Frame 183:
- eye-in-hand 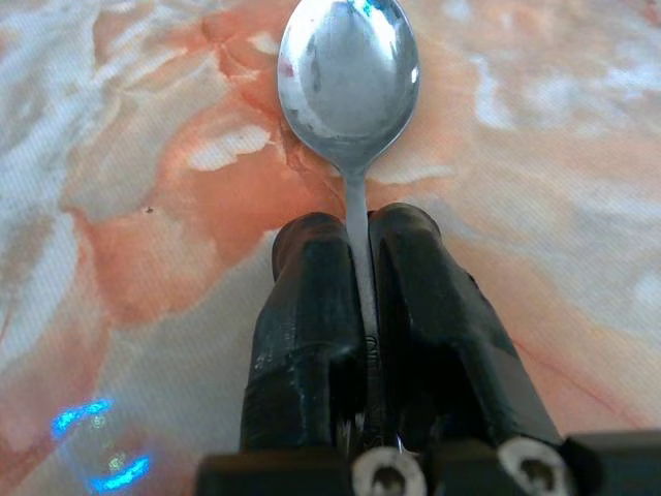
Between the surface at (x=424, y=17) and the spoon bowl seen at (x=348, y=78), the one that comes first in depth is the spoon bowl seen at (x=348, y=78).
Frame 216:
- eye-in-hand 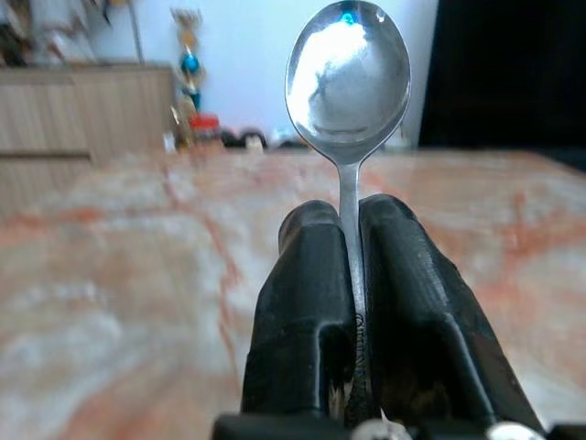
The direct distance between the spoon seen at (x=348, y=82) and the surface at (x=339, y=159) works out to 2.6 cm.
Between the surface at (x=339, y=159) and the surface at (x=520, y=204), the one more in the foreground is the surface at (x=339, y=159).
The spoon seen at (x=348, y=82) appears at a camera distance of 11.8 cm.
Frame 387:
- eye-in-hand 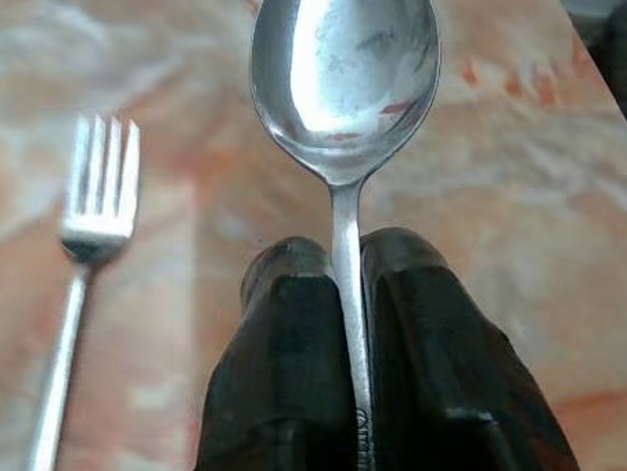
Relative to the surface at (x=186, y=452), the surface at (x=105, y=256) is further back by 3.0 cm.
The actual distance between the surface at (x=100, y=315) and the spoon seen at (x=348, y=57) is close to 11.1 cm.
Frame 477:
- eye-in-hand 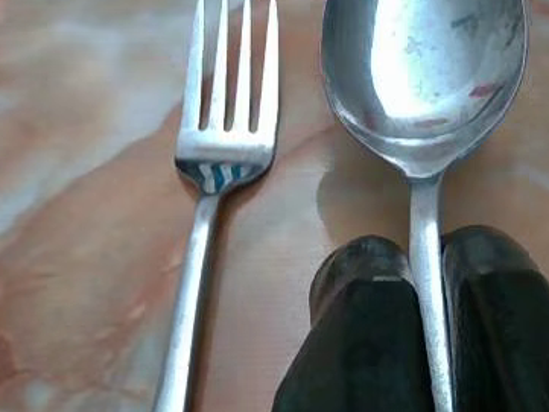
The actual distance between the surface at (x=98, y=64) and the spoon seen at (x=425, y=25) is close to 9.3 cm.
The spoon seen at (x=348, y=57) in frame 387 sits 12.2 cm from the camera.
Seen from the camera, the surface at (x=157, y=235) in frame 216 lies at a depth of 43.7 cm.
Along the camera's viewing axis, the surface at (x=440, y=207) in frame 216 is 51.7 cm out.
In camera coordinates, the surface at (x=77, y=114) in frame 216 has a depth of 81.1 cm.
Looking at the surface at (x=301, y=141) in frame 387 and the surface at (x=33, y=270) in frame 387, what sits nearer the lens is the surface at (x=301, y=141) in frame 387.
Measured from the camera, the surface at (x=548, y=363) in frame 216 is 25.6 cm away.
